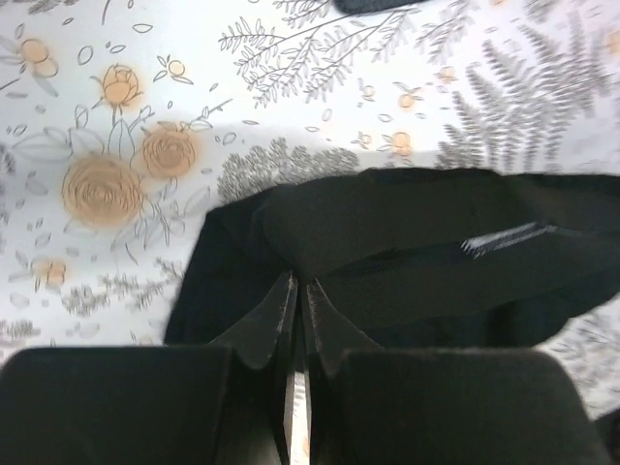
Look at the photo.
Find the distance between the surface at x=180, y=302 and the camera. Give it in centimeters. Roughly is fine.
23
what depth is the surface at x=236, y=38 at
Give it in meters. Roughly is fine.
0.20
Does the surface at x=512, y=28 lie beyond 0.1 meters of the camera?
Yes
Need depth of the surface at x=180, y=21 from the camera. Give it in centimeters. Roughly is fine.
19
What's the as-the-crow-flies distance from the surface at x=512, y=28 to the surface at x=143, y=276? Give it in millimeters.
281
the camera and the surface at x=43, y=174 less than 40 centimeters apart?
Yes
